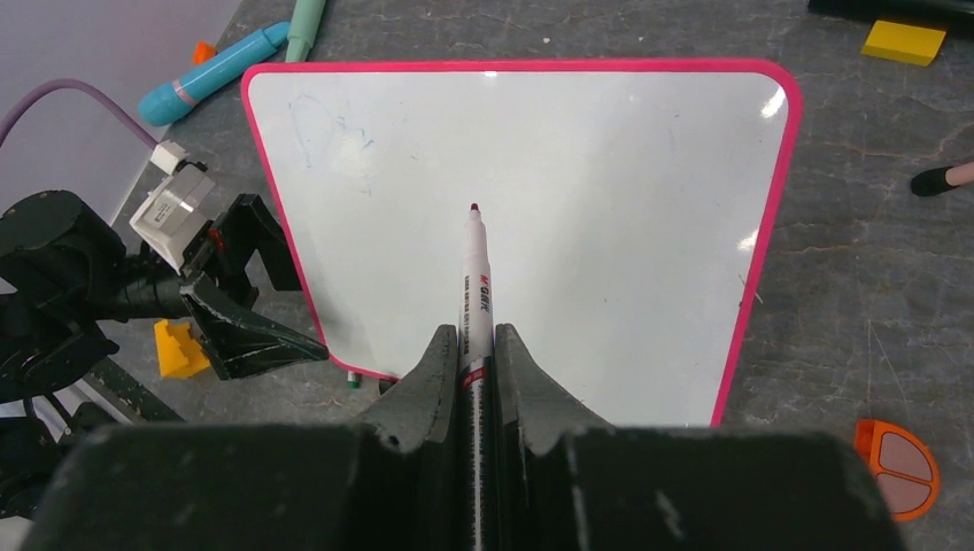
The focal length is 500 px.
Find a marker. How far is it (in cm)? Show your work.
Pixel: (174, 98)
Edge pixels: (142, 118), (286, 36)
Apparent size = sqrt((286 - 142)^2 + (118 - 36)^2) = 166 px
True size ≈ 22.2 cm
Distance = focal length * true size / apparent size = 500 * 22.2 / 166 = 66.9 cm
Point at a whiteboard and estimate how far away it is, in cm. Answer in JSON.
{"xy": [617, 157], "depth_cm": 27.6}
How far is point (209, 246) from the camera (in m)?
0.394
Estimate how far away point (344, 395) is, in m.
0.501
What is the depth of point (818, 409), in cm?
37.7
